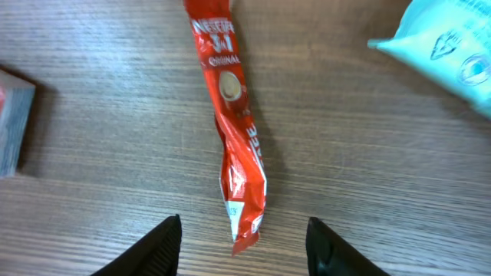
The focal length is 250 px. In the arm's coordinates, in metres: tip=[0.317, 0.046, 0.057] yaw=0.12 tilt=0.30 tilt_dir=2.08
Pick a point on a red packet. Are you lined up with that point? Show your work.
Red packet: pixel (242, 177)
Where the gripper would land: (250, 195)
Error right in the picture ≈ -0.004 m
Error up in the picture ≈ 0.010 m
Picture right, in the arm's axes = (cos(yaw), sin(yaw)) = (cos(0.12), sin(0.12)) = (0.993, 0.120)
Picture up, in the arm's axes = (-sin(yaw), cos(yaw)) = (-0.120, 0.993)
Move = error right * picture right + error up * picture up = -0.004 * (0.993, 0.120) + 0.010 * (-0.120, 0.993) = (-0.005, 0.009) m
New position = tip + move = (0.317, 0.046) + (-0.005, 0.009) = (0.312, 0.055) m
Distance to move = sqrt((-0.005)^2 + 0.009^2) = 0.010 m
Lined up (within 0.02 m)? 0.010 < 0.02, so yes
